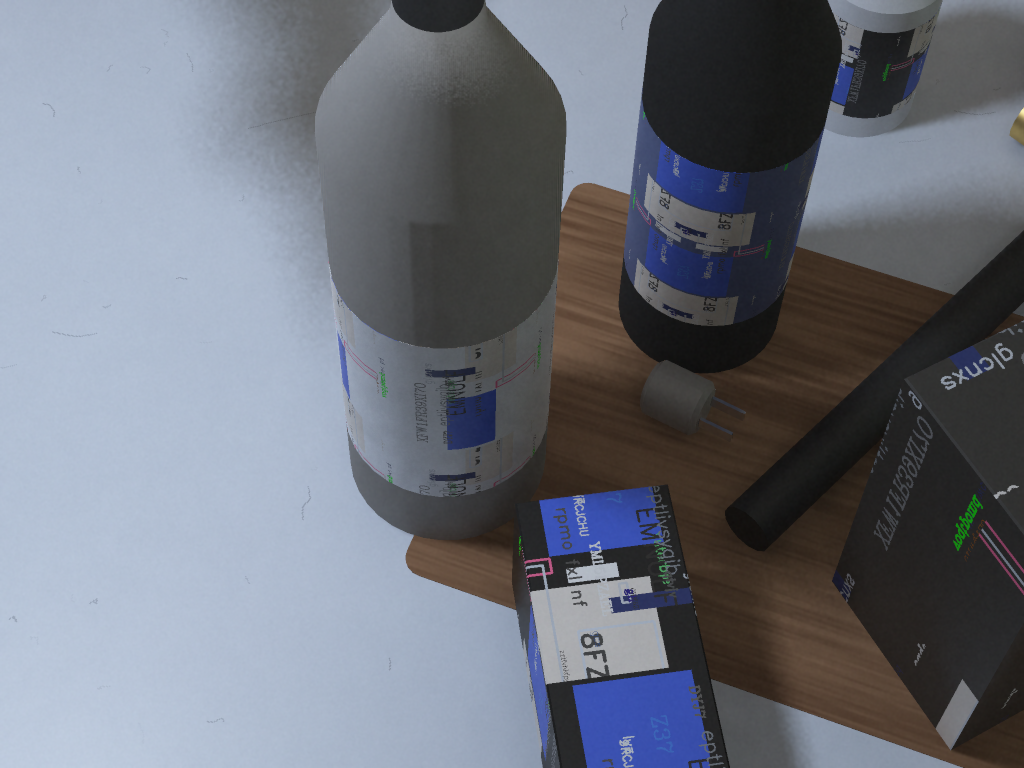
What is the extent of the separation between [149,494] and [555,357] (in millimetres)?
196

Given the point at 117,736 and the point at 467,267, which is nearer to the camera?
the point at 467,267

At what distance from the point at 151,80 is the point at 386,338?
328 mm

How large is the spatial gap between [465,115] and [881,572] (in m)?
0.28

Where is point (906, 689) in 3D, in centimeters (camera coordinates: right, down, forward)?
(16.6, 12.9, 81.7)

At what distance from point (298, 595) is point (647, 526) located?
0.16 meters

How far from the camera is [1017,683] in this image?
0.77 m

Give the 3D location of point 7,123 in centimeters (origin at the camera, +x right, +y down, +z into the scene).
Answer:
(-25.3, -13.0, 97.1)

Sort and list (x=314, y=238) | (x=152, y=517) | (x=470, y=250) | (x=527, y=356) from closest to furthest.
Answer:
(x=470, y=250), (x=527, y=356), (x=152, y=517), (x=314, y=238)

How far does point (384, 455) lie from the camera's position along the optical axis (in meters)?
0.80

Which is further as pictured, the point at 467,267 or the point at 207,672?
the point at 207,672

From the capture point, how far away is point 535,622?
0.75 metres

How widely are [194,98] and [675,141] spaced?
0.31m

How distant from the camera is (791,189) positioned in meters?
0.79

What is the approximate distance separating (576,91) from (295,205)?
0.16 m

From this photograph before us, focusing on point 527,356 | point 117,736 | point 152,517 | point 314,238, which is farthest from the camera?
point 314,238

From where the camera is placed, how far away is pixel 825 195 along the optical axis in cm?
95.6

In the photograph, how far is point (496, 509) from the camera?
0.84 m

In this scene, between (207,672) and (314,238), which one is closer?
(207,672)

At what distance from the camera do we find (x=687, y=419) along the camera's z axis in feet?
2.83

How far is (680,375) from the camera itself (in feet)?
2.84

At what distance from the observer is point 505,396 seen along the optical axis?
0.76 meters

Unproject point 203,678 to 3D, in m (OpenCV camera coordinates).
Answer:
(-0.130, 0.124, 0.815)
